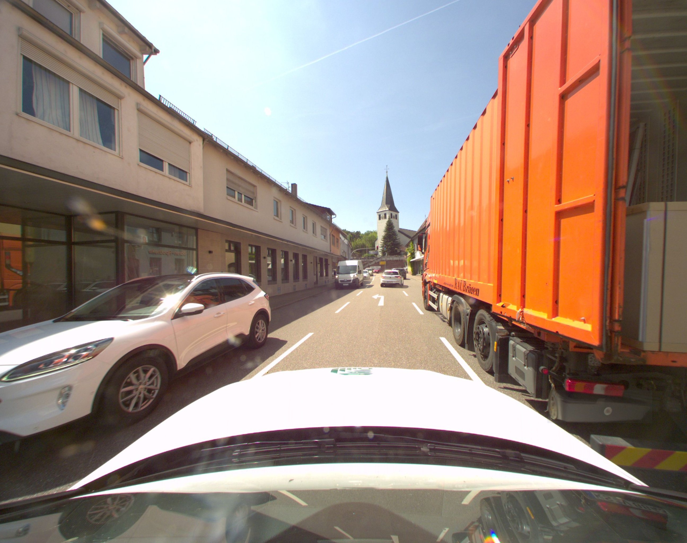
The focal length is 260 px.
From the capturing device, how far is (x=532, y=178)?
226 centimetres

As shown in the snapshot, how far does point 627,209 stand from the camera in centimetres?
169

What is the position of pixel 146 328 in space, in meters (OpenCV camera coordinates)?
(-2.40, 0.69, 3.06)

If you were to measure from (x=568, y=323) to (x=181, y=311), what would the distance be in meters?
4.29

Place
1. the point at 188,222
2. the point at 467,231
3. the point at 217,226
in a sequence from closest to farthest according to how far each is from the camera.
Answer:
1. the point at 467,231
2. the point at 188,222
3. the point at 217,226

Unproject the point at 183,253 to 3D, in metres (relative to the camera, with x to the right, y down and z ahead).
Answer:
(-5.94, -0.58, 9.26)

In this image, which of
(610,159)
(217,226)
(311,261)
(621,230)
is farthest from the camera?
(311,261)

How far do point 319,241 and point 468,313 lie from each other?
21462 mm

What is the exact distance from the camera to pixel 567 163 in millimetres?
1885

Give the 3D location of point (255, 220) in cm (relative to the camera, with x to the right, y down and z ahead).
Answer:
(-503, -265, 1389)

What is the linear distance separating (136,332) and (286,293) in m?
14.5

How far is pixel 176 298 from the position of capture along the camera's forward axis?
4889 millimetres

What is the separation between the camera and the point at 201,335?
3.76 metres

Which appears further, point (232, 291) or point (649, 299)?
point (232, 291)

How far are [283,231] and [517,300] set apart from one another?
16.2 m

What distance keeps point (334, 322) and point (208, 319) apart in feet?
13.7

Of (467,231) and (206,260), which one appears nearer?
(467,231)

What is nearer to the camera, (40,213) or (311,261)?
(40,213)

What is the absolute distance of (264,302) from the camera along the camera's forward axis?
573cm

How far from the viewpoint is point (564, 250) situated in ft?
6.30

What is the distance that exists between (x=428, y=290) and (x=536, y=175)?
7.31 meters

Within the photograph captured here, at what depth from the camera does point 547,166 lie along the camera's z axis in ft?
6.70

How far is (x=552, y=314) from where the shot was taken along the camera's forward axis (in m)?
2.02
